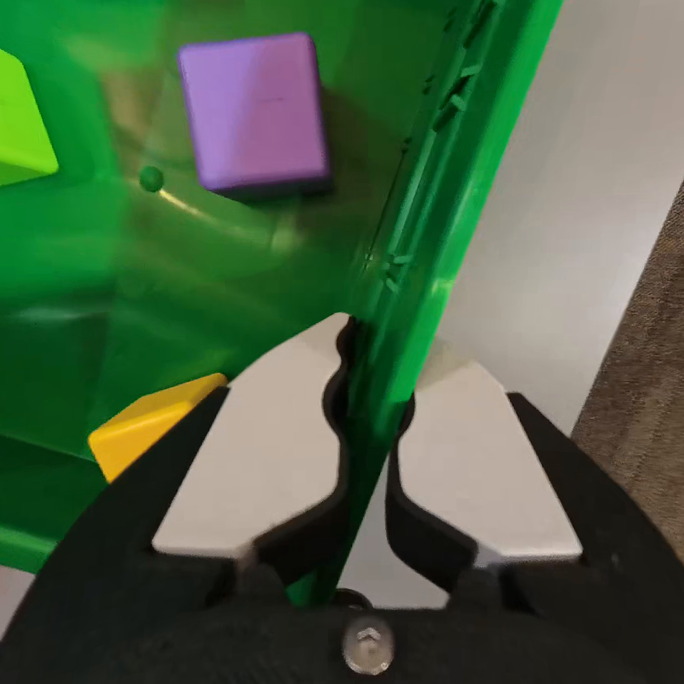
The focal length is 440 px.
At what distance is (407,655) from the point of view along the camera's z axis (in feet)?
0.161

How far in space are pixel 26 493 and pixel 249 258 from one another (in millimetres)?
129

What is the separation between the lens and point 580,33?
164 mm

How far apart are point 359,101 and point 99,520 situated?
16.5 cm

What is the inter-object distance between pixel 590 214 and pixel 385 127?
94 millimetres

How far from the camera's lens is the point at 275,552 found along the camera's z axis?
0.067 m

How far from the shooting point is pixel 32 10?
17.0 centimetres

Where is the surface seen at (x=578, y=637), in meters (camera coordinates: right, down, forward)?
(0.028, 0.035, 0.050)

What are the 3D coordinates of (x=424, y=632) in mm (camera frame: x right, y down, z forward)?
(10, 34, 51)

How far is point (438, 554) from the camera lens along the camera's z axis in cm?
7.0

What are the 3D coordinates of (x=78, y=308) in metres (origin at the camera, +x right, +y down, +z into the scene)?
(-0.111, -0.014, 0.194)

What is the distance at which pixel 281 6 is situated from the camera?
0.543 ft

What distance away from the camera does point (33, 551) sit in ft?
0.539

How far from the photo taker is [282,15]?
0.166m

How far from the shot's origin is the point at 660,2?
0.526 feet

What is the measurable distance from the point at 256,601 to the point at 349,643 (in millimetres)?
14
